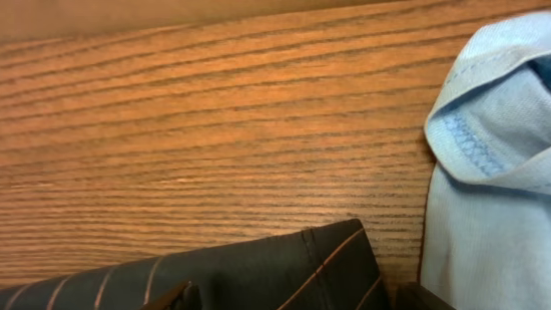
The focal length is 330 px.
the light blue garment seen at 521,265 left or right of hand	right
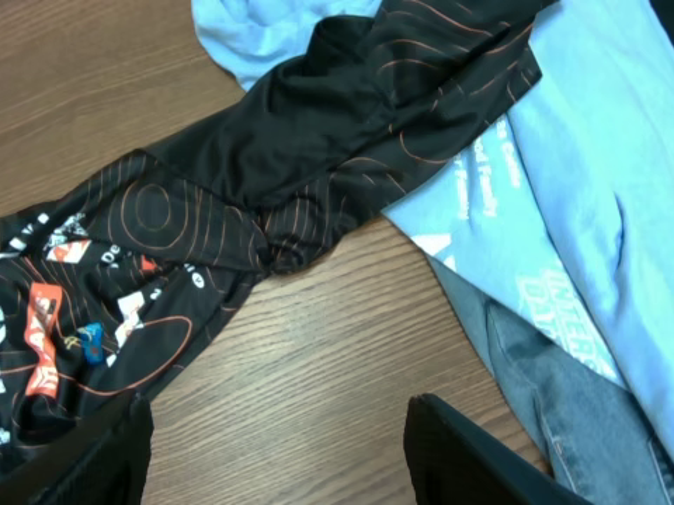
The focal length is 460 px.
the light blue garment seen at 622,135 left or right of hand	right
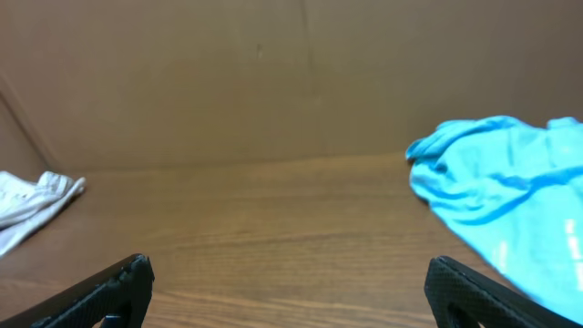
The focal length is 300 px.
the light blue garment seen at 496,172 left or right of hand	right
